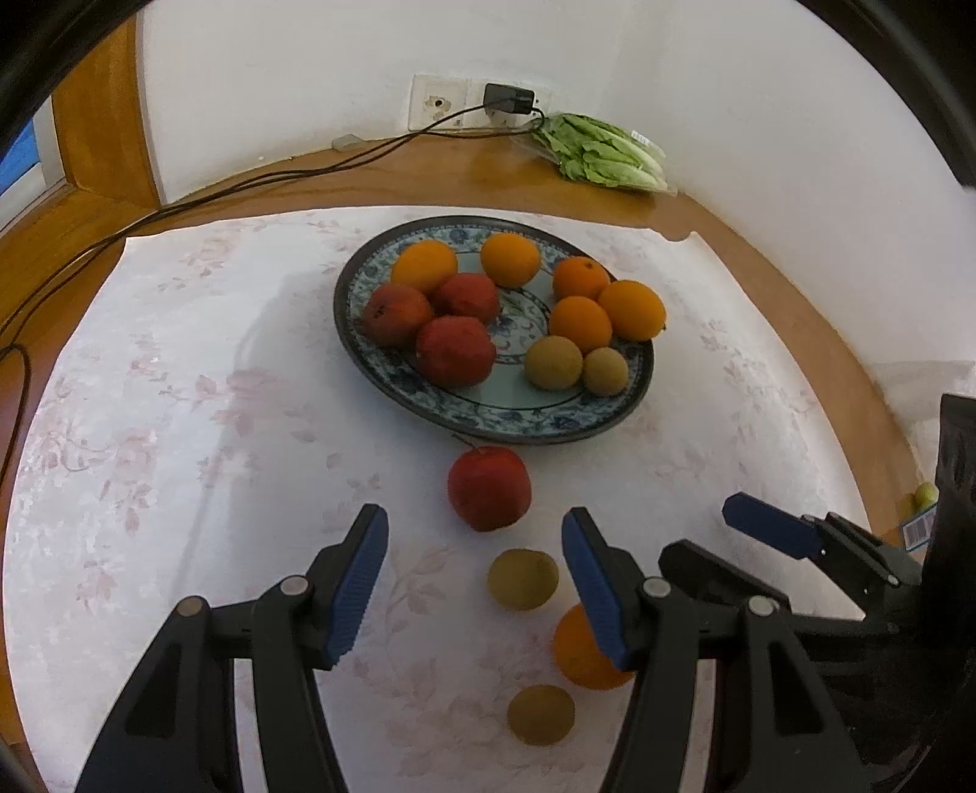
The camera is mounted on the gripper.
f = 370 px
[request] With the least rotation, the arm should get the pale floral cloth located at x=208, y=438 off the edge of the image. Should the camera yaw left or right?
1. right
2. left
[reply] 1
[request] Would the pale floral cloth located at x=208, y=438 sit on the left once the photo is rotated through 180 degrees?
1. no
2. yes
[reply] 1
